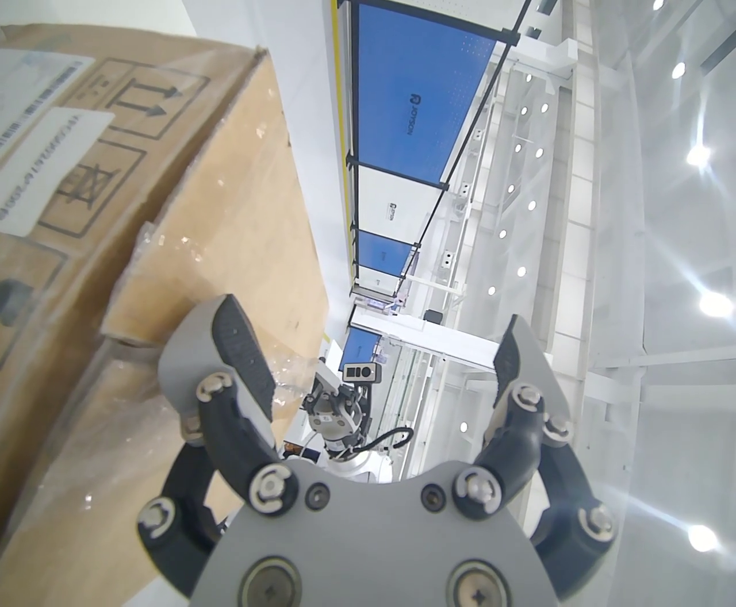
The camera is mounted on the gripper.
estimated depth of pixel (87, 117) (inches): 3.2
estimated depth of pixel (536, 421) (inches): 3.0
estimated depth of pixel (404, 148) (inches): 104.1
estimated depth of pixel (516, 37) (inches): 61.4
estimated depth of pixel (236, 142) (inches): 3.8
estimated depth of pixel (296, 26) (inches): 53.4
